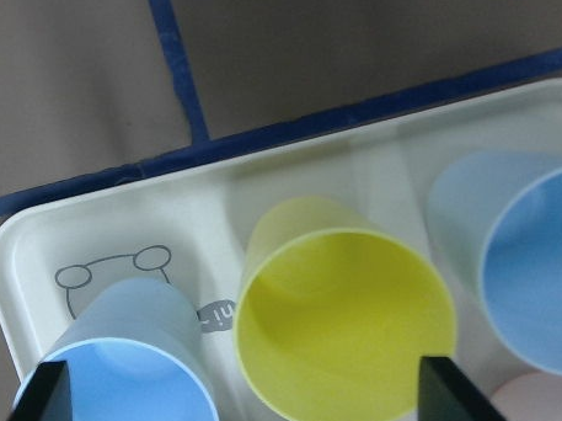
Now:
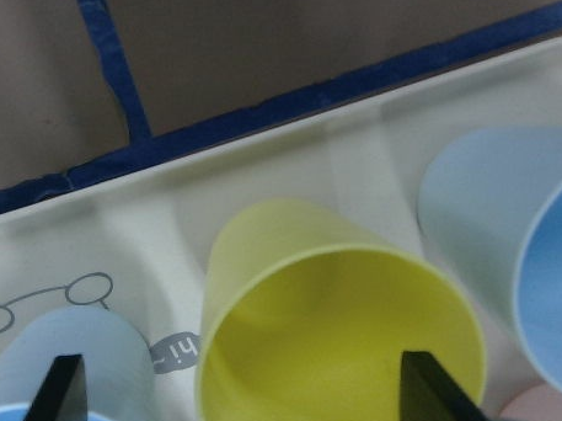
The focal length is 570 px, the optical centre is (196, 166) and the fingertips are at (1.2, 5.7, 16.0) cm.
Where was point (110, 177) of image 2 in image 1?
[173, 170]
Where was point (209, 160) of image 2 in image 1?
[253, 162]
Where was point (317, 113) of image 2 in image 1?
[345, 130]
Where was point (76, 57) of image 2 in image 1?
[154, 75]
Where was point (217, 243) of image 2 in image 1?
[256, 228]
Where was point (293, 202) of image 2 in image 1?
[320, 200]
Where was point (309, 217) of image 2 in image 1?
[327, 211]
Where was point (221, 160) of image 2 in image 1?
[263, 162]
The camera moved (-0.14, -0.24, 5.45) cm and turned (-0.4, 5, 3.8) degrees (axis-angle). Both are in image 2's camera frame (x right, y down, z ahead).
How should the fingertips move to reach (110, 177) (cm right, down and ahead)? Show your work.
Same point in image 1: (173, 170)
Lens distortion: small, but the parallax is too slight for a reliable depth
Depth ≈ 21.9 cm
Right of the camera = (x - centre x) · depth / focal length = (110 - 196) · 21.9 / 570 = -3.3 cm
Down from the camera = (y - centre y) · depth / focal length = (177 - 166) · 21.9 / 570 = 0.4 cm
Offset = (right, down, depth) - fingertips = (-3.3, 0.4, 21.9) - (1.2, 5.7, 16.0) = (-4.5, -5.3, 5.9) cm
Between the fingers? no
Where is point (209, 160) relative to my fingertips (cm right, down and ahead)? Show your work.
Same point in image 1: (253, 162)
Lens distortion: small
Without the rotation = (253, 162) rotated by (0.4, -5, -3.8) degrees = (203, 156)
Disparity in x = 203 - 209 = -6 px, too small to triangulate
Depth ≈ 21.6 cm
Right of the camera = (x - centre x) · depth / focal length = (209 - 196) · 21.6 / 570 = 0.5 cm
Down from the camera = (y - centre y) · depth / focal length = (160 - 166) · 21.6 / 570 = -0.2 cm
Offset = (right, down, depth) - fingertips = (0.5, -0.2, 21.6) - (1.2, 5.7, 16.0) = (-0.7, -5.9, 5.6) cm
Between the fingers? no
